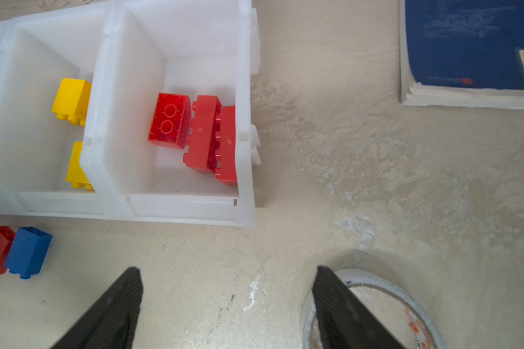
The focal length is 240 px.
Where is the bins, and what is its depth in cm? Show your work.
Location: (185, 211)
Edge pixels: (70, 217), (81, 6)
Span in pixels = √((81 - 70)² + (217 - 6)²) = 211 px
Real span ≈ 18.5 cm
Depth = focal length · real span / span in pixels = 240 · 18.5 / 211 = 21.0 cm
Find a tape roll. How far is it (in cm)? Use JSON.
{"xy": [384, 283], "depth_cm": 17.1}
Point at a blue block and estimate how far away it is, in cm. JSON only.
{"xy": [28, 252], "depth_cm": 25.2}
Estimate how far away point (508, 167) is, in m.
0.19
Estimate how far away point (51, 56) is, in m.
0.27
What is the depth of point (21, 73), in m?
0.24
